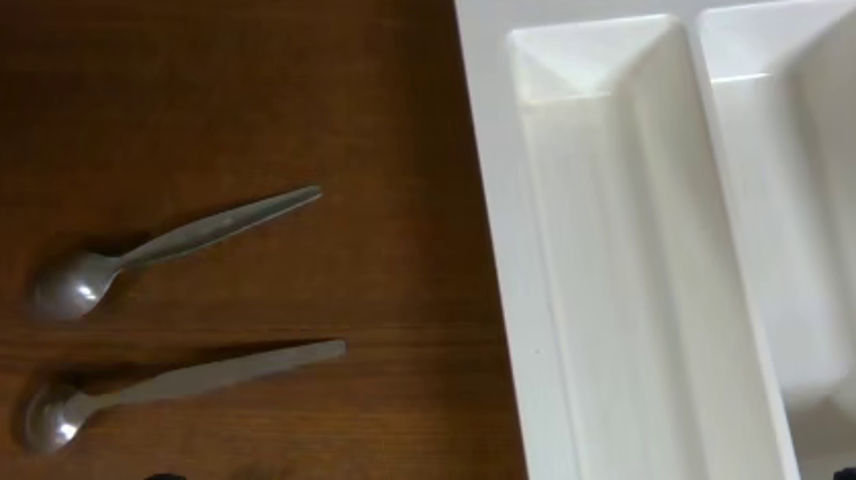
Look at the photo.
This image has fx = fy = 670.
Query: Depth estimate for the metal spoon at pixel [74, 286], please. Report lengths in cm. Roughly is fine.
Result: ~27 centimeters
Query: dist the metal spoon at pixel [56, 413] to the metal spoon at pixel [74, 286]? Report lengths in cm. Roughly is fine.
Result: ~5 centimeters
